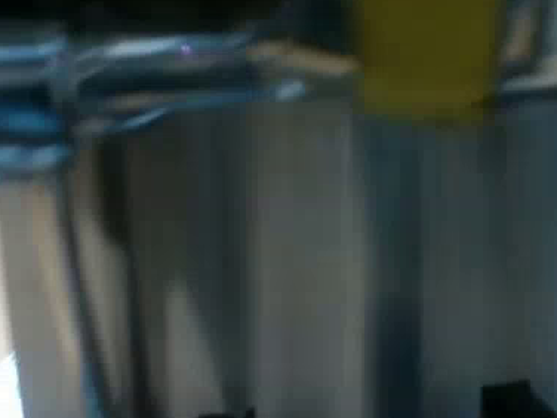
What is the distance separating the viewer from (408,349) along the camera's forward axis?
19.4 cm

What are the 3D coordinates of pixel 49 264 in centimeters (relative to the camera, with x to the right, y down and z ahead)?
(-5.0, 1.2, 20.4)

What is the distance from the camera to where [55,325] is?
212mm

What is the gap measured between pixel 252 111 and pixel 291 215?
2.3 cm

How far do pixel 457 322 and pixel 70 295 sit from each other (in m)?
0.09

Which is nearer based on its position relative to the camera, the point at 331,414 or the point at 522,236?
the point at 522,236

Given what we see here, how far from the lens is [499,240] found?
0.18m

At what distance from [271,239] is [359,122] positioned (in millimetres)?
32

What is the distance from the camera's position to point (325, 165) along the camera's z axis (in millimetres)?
186

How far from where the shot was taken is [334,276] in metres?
0.19

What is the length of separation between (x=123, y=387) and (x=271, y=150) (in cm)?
6.7

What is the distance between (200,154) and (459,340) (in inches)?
2.66

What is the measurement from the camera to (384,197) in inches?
7.29

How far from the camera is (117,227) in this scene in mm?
200

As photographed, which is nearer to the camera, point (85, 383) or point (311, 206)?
point (311, 206)

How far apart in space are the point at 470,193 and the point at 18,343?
0.11 m

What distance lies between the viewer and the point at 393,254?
7.41 inches

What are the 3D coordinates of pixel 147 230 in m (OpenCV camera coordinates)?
(-0.028, 0.005, 0.199)

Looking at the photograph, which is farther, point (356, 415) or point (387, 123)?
point (356, 415)

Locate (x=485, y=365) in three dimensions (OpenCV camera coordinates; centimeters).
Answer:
(4.5, 3.4, 19.2)

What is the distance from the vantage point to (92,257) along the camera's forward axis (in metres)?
0.20
